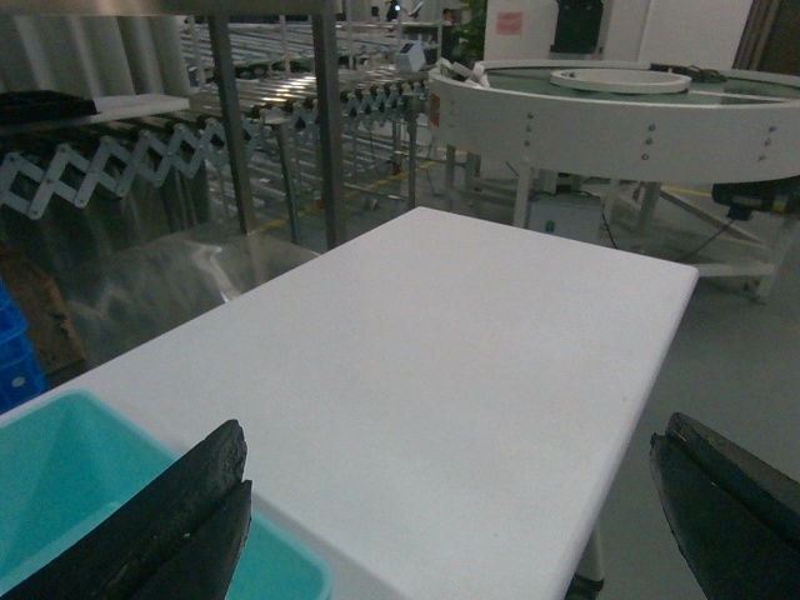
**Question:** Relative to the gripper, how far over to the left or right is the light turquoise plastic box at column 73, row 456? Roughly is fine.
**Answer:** 24 cm left.

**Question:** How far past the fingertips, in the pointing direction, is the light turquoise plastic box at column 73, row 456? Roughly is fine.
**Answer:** 18 cm.

